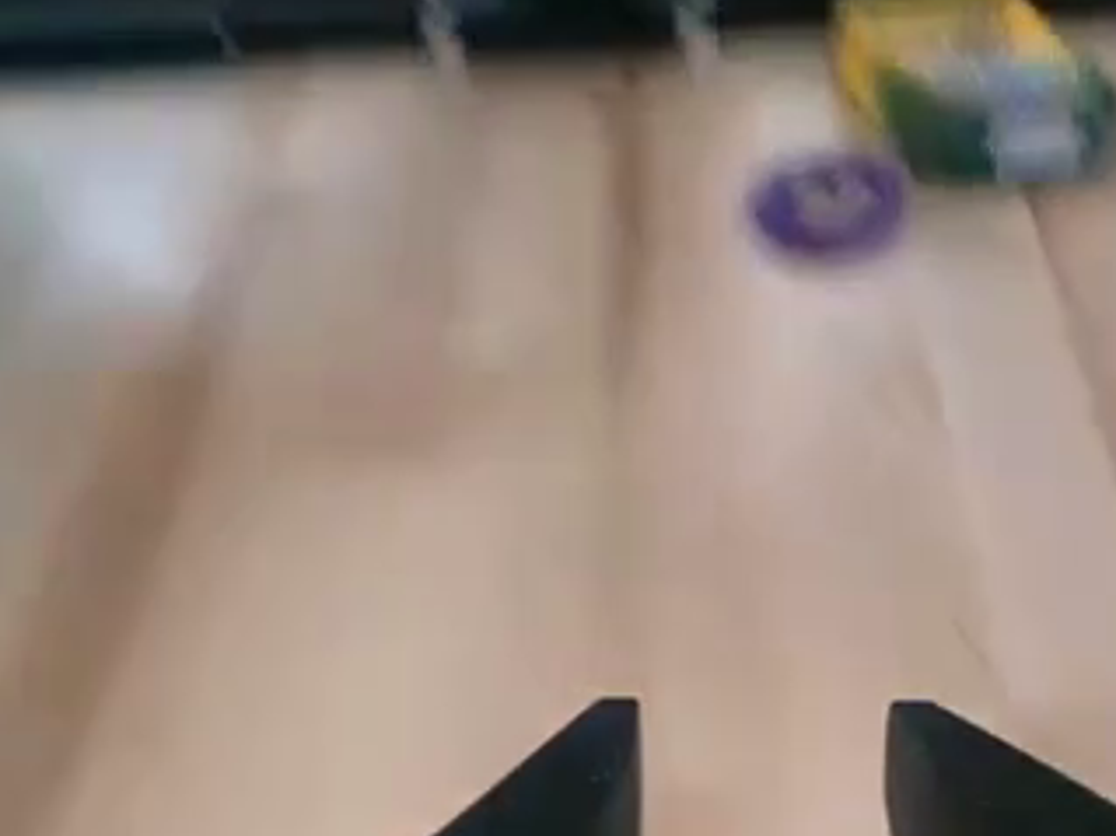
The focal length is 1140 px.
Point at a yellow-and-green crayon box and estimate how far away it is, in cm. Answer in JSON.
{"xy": [995, 110], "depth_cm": 37.8}
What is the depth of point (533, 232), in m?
0.39
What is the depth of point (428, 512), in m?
0.29
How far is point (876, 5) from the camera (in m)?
0.44
